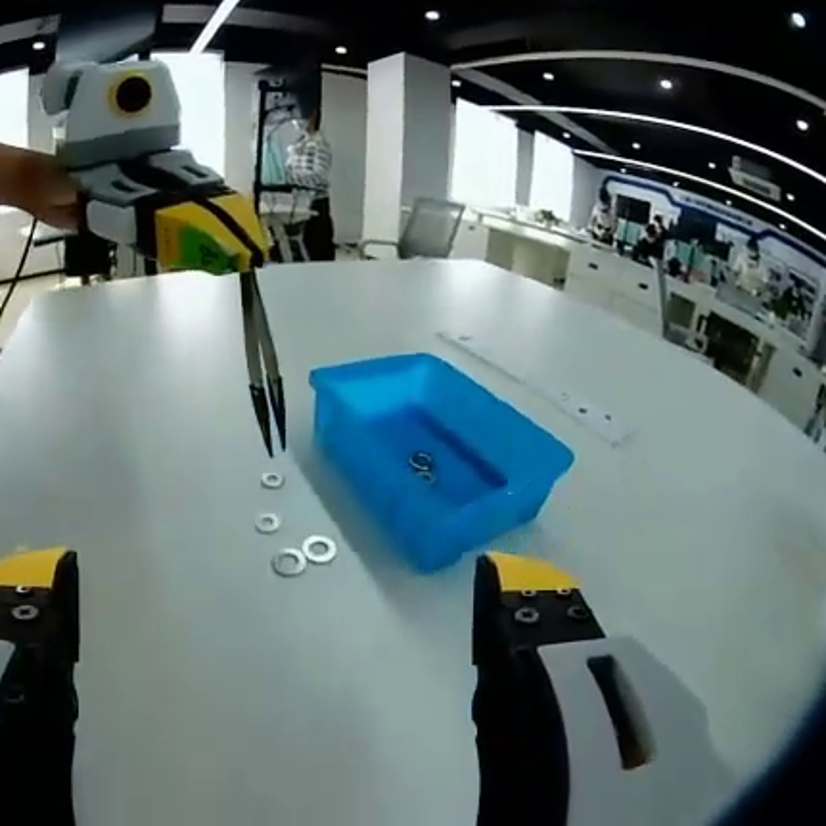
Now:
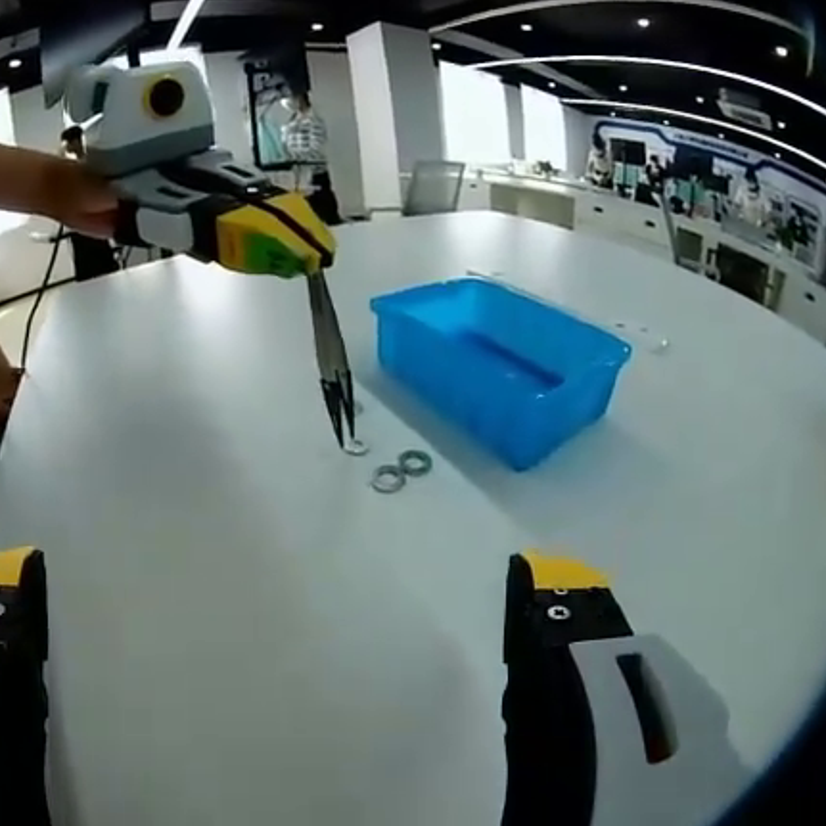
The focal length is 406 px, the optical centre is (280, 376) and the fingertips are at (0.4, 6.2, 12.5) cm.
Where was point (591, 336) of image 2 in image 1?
[535, 439]
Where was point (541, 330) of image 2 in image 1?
[488, 421]
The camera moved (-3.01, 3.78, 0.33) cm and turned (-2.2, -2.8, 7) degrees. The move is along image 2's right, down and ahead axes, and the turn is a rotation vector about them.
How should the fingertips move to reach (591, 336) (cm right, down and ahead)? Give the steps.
In image 1: (535, 439)
Lens distortion: too large to triangulate
Depth ≈ 22.3 cm
Right of the camera ≈ 21.9 cm
Down from the camera ≈ -2.8 cm
From the fingertips = (right, down, depth) - fingertips = (21.9, -2.8, 22.3) - (0.4, 6.2, 12.5) = (21.5, -9.0, 9.8) cm
If I closed now, would that point be between the fingertips? no
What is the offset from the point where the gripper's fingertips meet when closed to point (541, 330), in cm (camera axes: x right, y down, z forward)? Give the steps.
In image 1: (488, 421)
Lens distortion: too large to triangulate
Depth ≈ 26.7 cm
Right of the camera ≈ 20.3 cm
Down from the camera ≈ -3.6 cm
From the fingertips = (right, down, depth) - fingertips = (20.3, -3.6, 26.7) - (0.4, 6.2, 12.5) = (19.9, -9.8, 14.2) cm
If I closed now, would that point be between the fingertips? no
